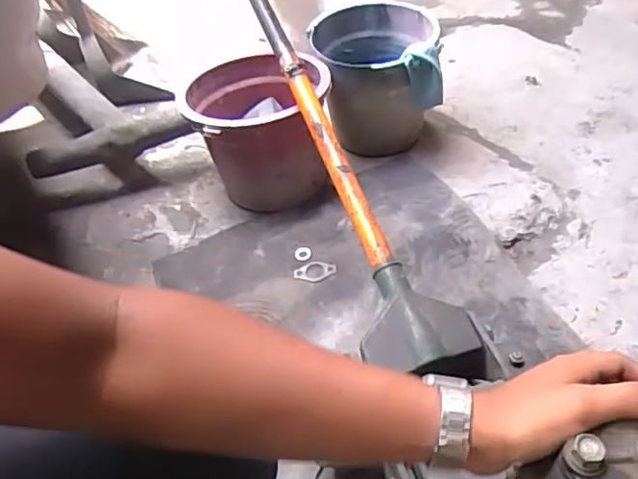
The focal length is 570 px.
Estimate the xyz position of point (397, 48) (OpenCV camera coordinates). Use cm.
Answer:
(17.6, -42.3, 128.0)

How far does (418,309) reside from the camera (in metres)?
0.723

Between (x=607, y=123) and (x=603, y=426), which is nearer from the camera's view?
(x=603, y=426)

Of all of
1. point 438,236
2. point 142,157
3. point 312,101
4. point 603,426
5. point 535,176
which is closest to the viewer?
point 603,426

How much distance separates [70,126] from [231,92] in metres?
0.404

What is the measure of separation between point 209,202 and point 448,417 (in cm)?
89.1

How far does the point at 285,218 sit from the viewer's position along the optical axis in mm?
1110

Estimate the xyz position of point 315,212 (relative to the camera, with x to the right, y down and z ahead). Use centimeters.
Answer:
(-0.5, -5.2, 110.8)

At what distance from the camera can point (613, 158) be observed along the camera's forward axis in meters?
1.181

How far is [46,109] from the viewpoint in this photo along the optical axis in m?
1.343

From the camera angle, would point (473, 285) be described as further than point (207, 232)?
No

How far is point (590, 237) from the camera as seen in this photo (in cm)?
102.4

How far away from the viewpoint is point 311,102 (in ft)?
3.032

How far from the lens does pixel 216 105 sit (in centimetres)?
118.2

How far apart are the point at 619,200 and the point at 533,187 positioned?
0.169 meters

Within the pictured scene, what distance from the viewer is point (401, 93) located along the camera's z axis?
111.9 centimetres

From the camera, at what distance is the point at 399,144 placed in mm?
1232

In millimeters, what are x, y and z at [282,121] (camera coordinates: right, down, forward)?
(-61, -199, 996)

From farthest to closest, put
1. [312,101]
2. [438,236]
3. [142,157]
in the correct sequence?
[142,157], [438,236], [312,101]

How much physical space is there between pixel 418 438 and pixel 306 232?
74.2cm

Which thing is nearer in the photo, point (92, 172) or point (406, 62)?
point (406, 62)

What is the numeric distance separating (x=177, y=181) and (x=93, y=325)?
3.012 ft

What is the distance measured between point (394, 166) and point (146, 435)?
2.984 feet
